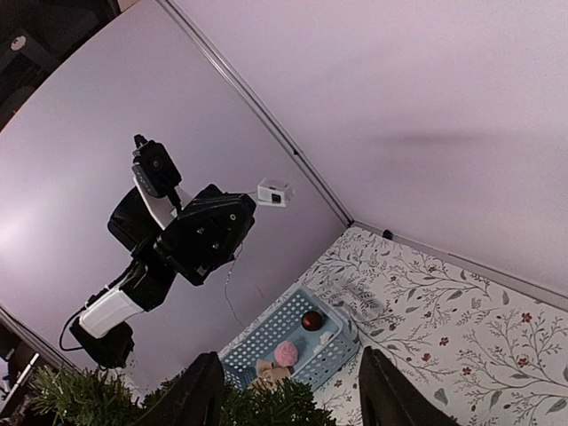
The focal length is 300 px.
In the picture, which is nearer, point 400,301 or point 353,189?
point 400,301

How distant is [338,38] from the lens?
0.390 m

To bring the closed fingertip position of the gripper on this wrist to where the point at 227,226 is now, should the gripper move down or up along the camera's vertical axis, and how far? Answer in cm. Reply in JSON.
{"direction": "up", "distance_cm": 3.9}

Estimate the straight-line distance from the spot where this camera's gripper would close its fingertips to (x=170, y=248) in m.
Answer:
0.216

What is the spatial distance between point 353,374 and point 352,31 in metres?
0.571

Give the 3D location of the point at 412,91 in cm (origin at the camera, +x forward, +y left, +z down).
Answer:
(36.1, -17.0, -16.1)

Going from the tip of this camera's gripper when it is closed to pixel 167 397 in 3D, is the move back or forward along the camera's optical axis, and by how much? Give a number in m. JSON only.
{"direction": "back", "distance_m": 0.029}

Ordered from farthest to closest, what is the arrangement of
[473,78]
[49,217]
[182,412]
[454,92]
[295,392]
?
[49,217] → [454,92] → [473,78] → [295,392] → [182,412]

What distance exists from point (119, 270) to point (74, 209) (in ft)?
0.708

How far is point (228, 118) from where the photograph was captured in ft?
2.647

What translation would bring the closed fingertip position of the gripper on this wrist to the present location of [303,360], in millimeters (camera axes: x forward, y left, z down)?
(510, -39, 272)

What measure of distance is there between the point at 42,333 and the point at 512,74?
122.5 centimetres

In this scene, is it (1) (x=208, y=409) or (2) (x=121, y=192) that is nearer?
(1) (x=208, y=409)

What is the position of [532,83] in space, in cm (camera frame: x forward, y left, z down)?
(20.3, -23.6, -12.2)

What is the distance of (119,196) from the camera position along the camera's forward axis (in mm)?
738

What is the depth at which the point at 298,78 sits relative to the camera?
57.0 centimetres

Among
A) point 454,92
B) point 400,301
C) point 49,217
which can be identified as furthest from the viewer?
point 49,217

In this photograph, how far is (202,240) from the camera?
0.919ft

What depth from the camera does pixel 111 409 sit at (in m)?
0.149

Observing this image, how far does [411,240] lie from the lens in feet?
2.308

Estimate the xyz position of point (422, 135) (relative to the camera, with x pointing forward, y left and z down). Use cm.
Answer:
(41.1, -20.3, -11.4)

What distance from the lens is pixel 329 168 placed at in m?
0.799

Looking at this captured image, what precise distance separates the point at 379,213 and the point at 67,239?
33.87 inches

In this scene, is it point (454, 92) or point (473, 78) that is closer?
point (473, 78)

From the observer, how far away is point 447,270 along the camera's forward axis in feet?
1.764

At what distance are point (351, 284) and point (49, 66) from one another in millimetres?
3387

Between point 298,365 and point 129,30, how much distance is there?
960 millimetres
